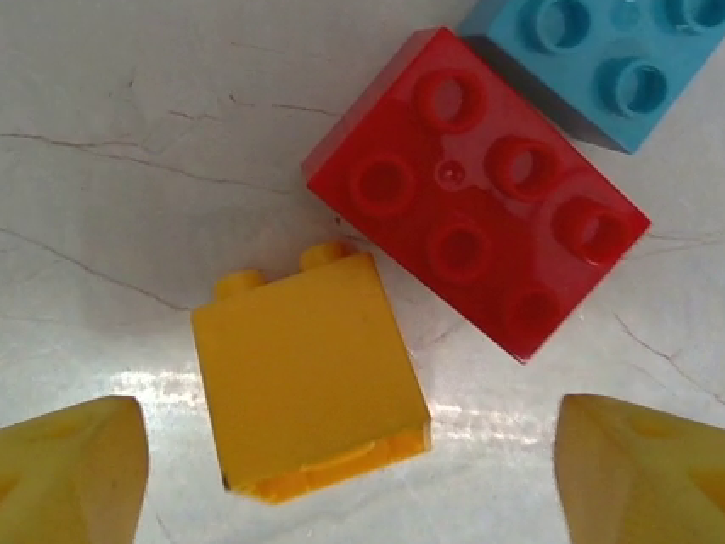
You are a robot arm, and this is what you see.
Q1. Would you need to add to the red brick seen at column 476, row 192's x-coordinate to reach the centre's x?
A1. No.

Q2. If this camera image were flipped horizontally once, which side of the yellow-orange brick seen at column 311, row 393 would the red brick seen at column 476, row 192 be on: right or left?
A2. Left.

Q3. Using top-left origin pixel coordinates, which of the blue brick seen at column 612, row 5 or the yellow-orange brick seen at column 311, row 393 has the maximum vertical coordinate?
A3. The yellow-orange brick.

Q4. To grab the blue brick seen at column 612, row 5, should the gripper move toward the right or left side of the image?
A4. Right.

